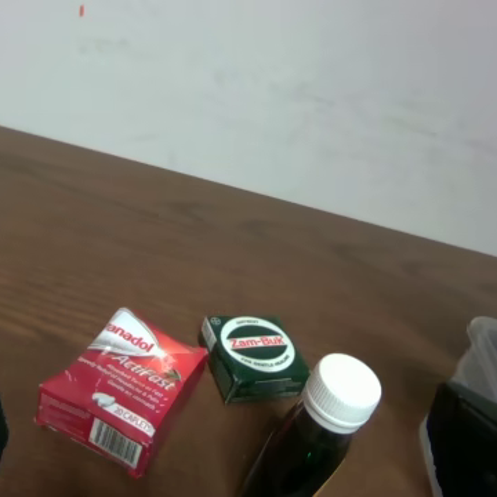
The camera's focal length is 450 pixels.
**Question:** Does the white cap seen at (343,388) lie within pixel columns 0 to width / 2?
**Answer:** No

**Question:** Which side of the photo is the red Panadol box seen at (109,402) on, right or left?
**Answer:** Left

